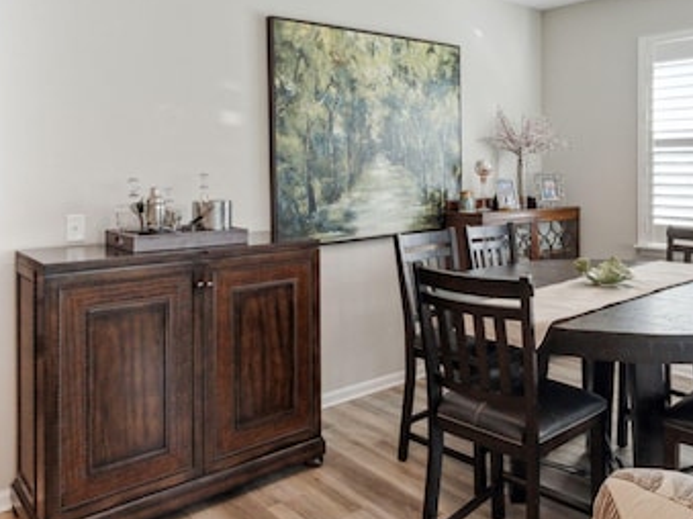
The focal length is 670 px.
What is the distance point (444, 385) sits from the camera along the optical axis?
221cm

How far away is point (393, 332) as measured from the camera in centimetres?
409

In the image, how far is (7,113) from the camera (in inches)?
101

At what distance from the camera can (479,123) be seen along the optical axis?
14.6 ft

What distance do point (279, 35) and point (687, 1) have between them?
2.61 m

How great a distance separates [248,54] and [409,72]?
1.12 metres

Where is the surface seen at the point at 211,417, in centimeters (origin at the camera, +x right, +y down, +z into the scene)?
(-52, 61, 269)

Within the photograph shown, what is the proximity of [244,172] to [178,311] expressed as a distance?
0.97m

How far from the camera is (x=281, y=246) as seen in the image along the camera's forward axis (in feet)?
9.31

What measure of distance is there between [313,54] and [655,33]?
2320 millimetres

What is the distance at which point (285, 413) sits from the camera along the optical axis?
294 cm

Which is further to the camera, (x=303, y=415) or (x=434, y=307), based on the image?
(x=303, y=415)

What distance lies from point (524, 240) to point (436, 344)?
217 centimetres

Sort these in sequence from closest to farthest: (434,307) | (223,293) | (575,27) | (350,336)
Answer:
(434,307), (223,293), (350,336), (575,27)

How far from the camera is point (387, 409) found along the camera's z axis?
3.72 meters

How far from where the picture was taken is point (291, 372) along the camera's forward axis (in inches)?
116

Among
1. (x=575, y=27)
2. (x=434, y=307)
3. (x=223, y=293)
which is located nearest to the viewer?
(x=434, y=307)

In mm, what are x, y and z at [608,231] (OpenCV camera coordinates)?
(1817, -197, 4556)

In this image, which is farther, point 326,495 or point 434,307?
point 326,495

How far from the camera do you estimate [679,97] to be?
13.4ft

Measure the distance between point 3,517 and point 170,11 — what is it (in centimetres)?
216

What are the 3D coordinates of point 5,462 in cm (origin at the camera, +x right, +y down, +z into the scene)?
(-132, 78, 272)
